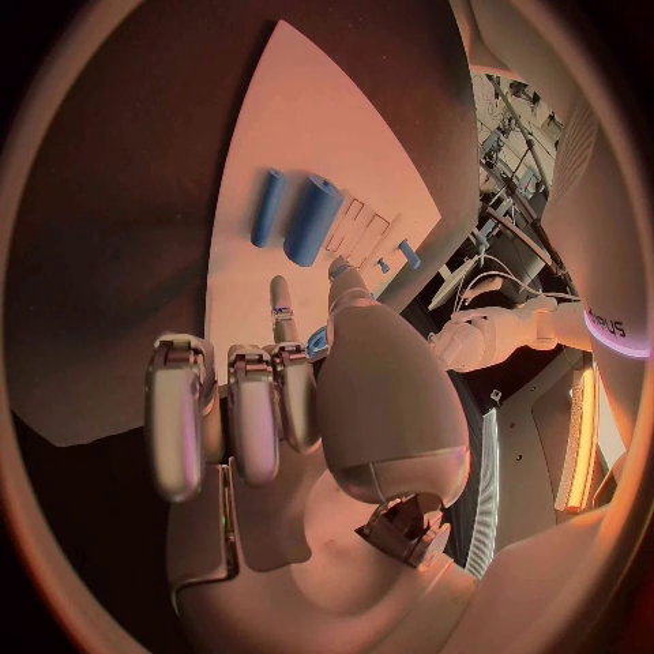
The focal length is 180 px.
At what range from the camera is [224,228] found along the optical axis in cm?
12.3

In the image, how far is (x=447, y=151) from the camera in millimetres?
184

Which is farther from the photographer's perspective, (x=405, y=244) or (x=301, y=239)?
(x=405, y=244)

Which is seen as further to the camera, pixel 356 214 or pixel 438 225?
pixel 438 225

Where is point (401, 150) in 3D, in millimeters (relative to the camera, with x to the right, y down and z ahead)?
(86, -153, 154)

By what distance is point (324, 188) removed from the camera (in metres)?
0.121

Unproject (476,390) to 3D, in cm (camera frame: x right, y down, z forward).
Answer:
(237.1, 79.6, 216.4)

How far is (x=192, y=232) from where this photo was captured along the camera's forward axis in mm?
112

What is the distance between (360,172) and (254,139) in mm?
106

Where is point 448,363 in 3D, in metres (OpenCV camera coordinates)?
(0.303, 0.071, 0.374)

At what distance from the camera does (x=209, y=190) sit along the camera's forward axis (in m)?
0.100

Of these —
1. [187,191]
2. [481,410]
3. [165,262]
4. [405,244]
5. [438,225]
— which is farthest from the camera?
[481,410]

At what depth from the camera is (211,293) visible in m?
0.160

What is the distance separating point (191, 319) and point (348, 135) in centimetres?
20.7

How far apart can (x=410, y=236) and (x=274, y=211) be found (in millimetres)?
274

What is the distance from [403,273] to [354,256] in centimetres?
27.5

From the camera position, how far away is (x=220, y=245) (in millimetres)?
131

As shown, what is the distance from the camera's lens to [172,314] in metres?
0.146

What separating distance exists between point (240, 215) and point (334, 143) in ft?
0.292

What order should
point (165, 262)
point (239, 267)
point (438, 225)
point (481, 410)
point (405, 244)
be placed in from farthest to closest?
point (481, 410) → point (438, 225) → point (405, 244) → point (239, 267) → point (165, 262)

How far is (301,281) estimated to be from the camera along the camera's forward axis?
0.761ft

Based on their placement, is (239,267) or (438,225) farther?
(438,225)

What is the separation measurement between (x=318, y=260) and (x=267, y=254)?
0.070m
